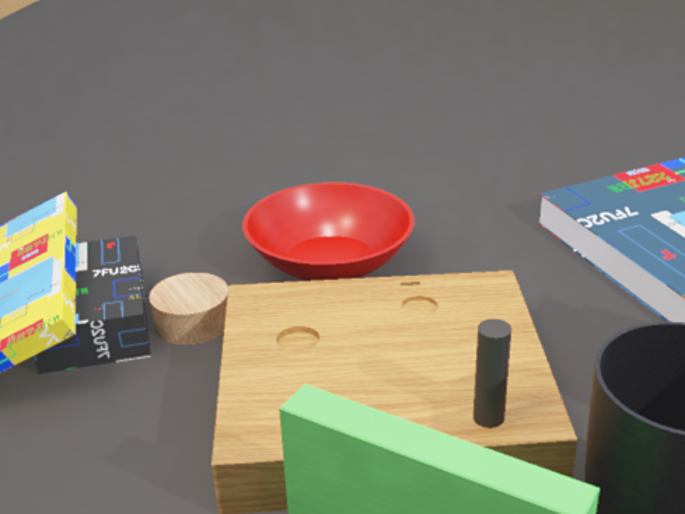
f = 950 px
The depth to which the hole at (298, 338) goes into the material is 0.2 inches.
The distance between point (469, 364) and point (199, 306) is 7.0 inches.
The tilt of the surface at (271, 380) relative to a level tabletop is 0 deg.
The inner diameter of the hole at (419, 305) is 0.9 inches.
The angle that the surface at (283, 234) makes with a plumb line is 47 deg.
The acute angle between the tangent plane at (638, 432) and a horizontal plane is 90 deg.
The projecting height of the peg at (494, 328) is 2.2 inches.
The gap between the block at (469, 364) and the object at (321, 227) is 0.8 inches.
